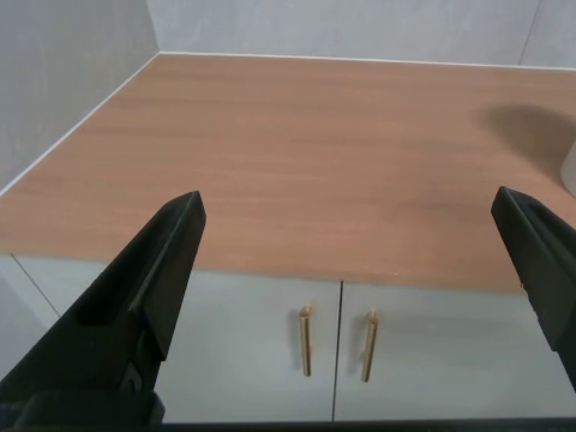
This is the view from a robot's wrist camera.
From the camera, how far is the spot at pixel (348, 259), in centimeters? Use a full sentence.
From the lens, the spot at pixel (348, 259) is about 38.9 cm away.
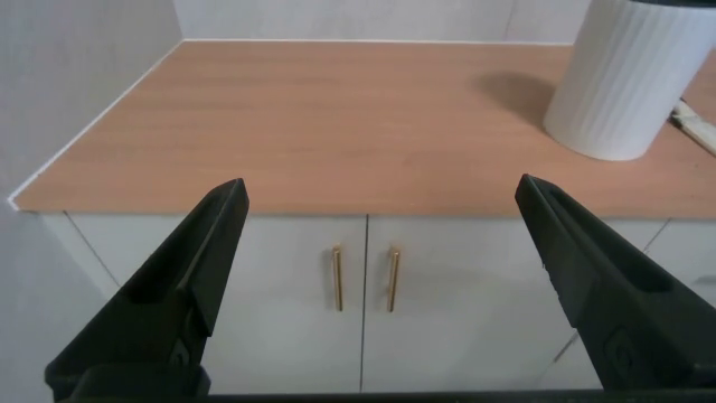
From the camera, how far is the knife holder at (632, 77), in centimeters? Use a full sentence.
From the lens, the knife holder at (632, 77) is about 44.0 cm away.
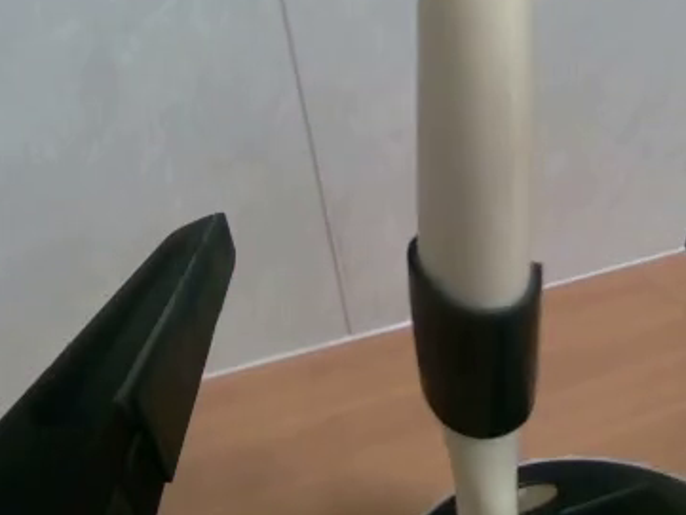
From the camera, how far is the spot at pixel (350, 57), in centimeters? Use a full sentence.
From the lens, the spot at pixel (350, 57) is about 47.2 cm away.
